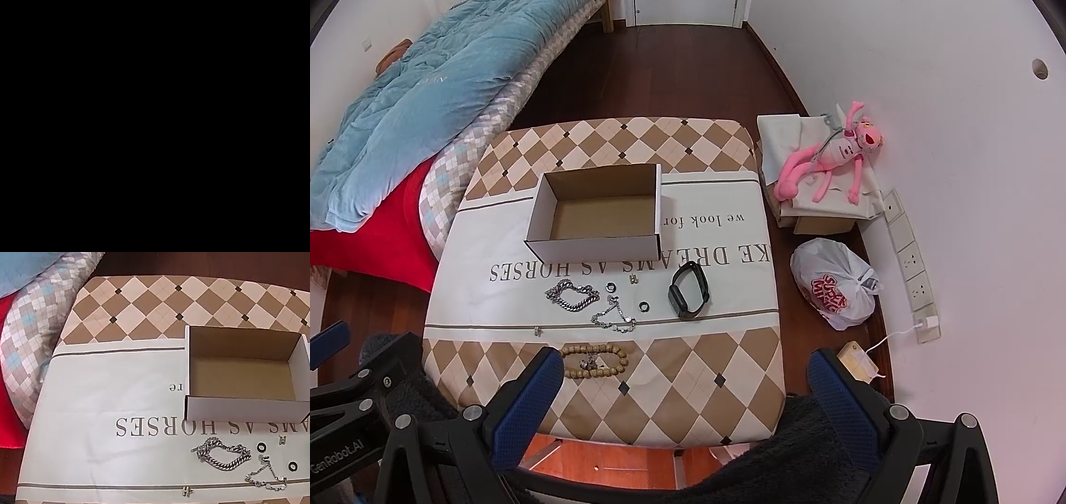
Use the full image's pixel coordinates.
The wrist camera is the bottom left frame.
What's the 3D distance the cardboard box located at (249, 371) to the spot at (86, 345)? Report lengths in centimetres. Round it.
That's roughly 28 centimetres.
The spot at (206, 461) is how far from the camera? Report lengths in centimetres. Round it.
Around 37 centimetres.
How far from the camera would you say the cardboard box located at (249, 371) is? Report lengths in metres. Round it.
The camera is 0.44 metres from the cardboard box located at (249, 371).
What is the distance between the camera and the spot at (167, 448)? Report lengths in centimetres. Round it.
Its depth is about 39 centimetres.
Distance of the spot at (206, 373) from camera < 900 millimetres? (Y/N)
Y.
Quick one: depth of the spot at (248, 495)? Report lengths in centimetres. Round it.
Estimated at 34 centimetres.
